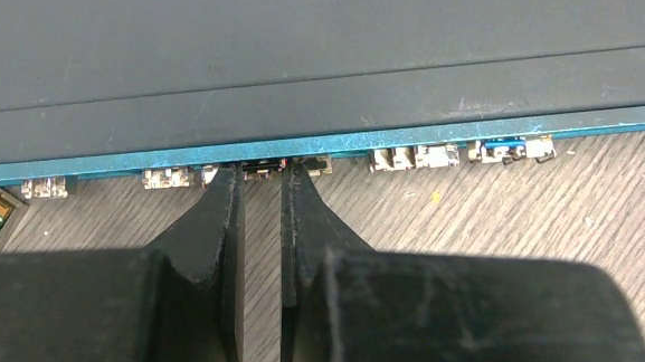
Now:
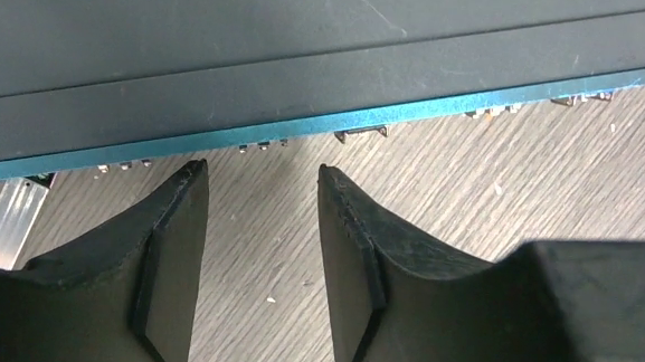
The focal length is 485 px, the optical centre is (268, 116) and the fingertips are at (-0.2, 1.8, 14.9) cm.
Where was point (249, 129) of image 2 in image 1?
[142, 155]
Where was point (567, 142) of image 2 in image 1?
[533, 235]
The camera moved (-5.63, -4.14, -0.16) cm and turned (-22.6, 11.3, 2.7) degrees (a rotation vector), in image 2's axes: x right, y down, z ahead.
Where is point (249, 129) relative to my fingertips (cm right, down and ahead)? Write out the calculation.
Same point in image 1: (142, 155)
Lens distortion: small
Without the rotation = (142, 155) rotated by (22.6, -11.3, -2.7) degrees = (20, -38)
Disparity in x = 20 − 249 = -229 px
Pixels from centre = 20 − 268 = -248 px
Depth = (focal length × move right − pixels from centre × move ahead) ÷ disparity = (485 × (-5.63) − (-248) × (-0.16)) ÷ (-229) = (-2730.55 − 39.68) ÷ (-229) = -2770.23 ÷ (-229) = 12.1 cm
Right of the camera = (x − centre x) × depth ÷ focal length = (249 − 268) × 12.1 ÷ 485 = -0.5 cm
Down from the camera = (y − centre y) × depth ÷ focal length = (129 − 116) × 12.1 ÷ 485 = 0.3 cm
From the fingertips = (right, down, depth) − fingertips = (-0.5, 0.3, 12.1) − (-0.2, 1.8, 14.9) = (-0.3, -1.5, -2.8) cm
Is that point where the fingertips would close? no
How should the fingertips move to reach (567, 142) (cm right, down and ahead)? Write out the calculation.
Same point in image 1: (533, 235)
Lens distortion: small
Without the rotation = (533, 235) rotated by (22.6, -11.3, -2.7) degrees = (417, 29)
Disparity in x = 417 − 567 = -150 px
Pixels from centre = 417 − 268 = 149 px
Depth = (focal length × move right − pixels from centre × move ahead) ÷ disparity = (485 × (-5.63) − 149 × (-0.16)) ÷ (-150) = (-2730.55 − (-23.84)) ÷ (-150) = -2706.71 ÷ (-150) = 18.0 cm
Right of the camera = (x − centre x) × depth ÷ focal length = (567 − 268) × 18.0 ÷ 485 = 11.1 cm
Down from the camera = (y − centre y) × depth ÷ focal length = (142 − 116) × 18.0 ÷ 485 = 1.0 cm
From the fingertips = (right, down, depth) − fingertips = (11.1, 1.0, 18.0) − (-0.2, 1.8, 14.9) = (11.3, -0.8, 3.1) cm
Is that point where the fingertips would close? no
